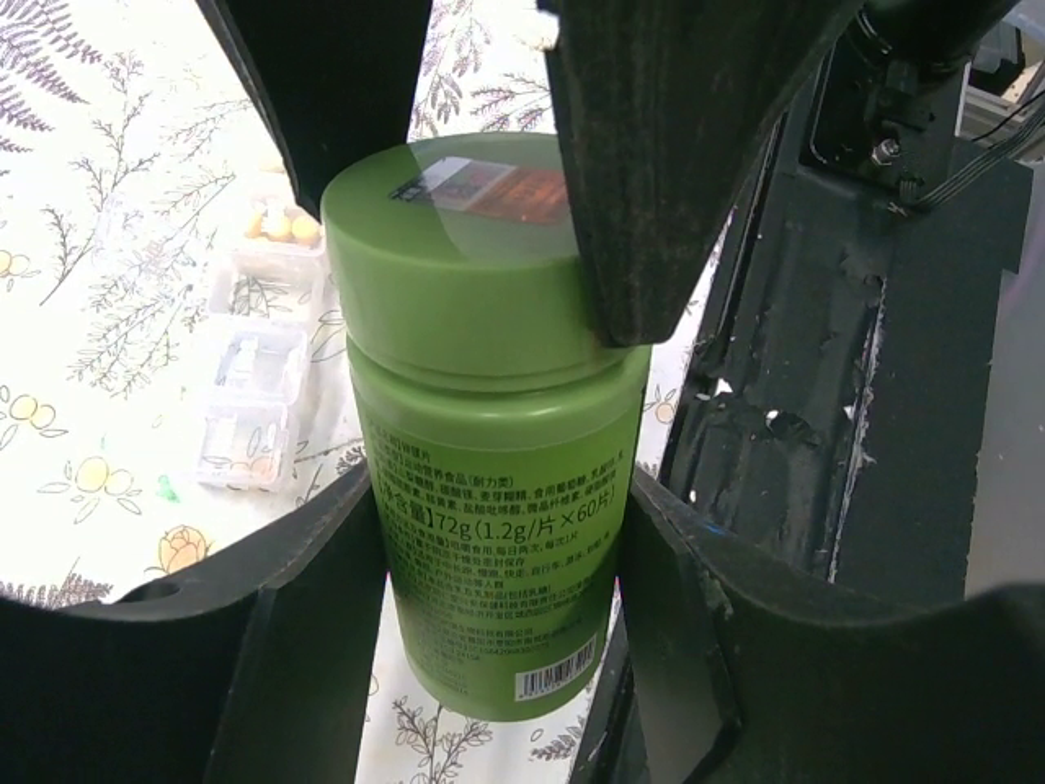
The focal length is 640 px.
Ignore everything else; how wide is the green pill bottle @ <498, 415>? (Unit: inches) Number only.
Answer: 1.7
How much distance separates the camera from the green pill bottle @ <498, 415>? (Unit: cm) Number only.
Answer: 8.5
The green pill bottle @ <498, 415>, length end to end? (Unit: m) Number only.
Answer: 0.112
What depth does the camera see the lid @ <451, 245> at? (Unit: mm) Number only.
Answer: 77
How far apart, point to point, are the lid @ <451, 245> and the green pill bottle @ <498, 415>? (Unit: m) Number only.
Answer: 0.023
